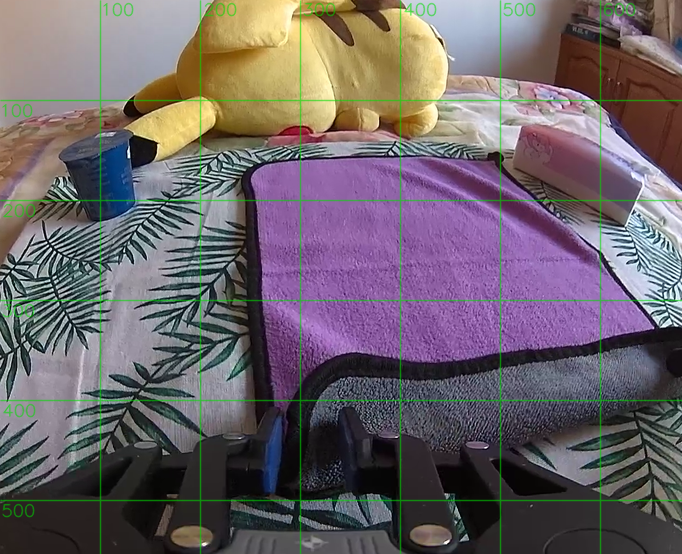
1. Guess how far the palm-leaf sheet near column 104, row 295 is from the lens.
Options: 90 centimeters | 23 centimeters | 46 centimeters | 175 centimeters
23 centimeters
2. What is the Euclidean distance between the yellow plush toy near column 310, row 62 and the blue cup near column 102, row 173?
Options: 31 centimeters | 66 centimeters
31 centimeters
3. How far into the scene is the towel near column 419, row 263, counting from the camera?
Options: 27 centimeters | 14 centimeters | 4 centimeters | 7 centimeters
27 centimeters
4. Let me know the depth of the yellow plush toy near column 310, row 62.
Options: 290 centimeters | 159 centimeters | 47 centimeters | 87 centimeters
47 centimeters
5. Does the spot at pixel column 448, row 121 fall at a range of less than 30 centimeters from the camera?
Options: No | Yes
No
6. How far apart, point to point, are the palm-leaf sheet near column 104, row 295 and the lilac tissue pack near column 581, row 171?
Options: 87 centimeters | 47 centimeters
47 centimeters
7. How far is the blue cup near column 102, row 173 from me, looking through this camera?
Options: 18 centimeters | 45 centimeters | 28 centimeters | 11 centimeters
28 centimeters
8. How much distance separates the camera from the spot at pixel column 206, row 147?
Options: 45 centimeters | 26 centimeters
45 centimeters
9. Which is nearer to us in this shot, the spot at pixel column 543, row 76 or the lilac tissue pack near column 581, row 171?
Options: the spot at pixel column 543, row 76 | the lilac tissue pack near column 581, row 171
the lilac tissue pack near column 581, row 171
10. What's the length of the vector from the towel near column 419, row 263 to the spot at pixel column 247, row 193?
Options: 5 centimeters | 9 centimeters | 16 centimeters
16 centimeters
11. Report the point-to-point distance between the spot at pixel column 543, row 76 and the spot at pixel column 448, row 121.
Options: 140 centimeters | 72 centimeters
140 centimeters
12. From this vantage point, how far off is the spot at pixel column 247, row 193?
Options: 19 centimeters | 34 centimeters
34 centimeters
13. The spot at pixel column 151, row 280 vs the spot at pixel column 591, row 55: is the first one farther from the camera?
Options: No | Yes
No
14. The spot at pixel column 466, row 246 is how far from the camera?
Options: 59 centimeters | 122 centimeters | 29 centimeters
29 centimeters
